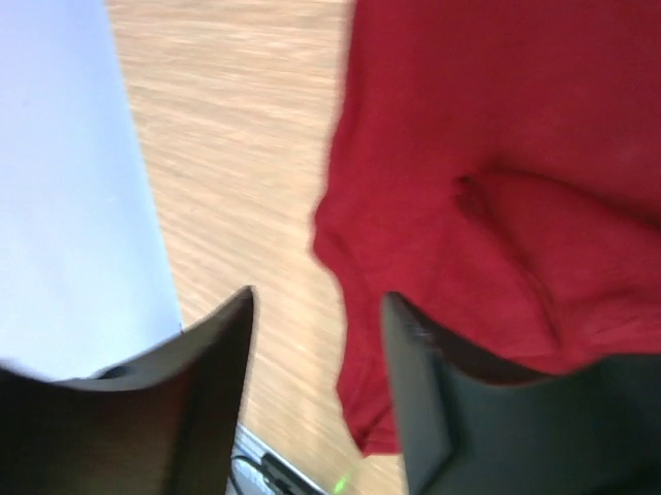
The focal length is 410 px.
the red t-shirt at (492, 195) depth from viewpoint: 19 centimeters.
sideways alignment to the red t-shirt: Right by 8 centimeters.
